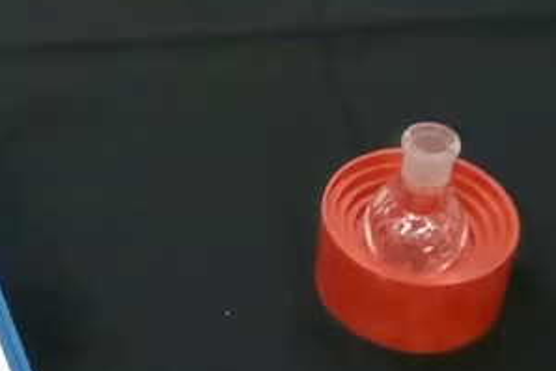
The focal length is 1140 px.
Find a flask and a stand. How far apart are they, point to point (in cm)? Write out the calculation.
Flask: pixel (422, 207), depth ≈ 55.0 cm
Stand: pixel (418, 293), depth ≈ 53.1 cm
Offset across the image ≈ 3.9 cm
Depth offset = 55.0 - 53.1 = 1.9 cm
Distance = √(offset across the image² + depth offset²) = √(3.9² + 1.9²) = 4.3 cm
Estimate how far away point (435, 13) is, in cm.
77.2
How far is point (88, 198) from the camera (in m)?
0.64
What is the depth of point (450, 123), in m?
0.69
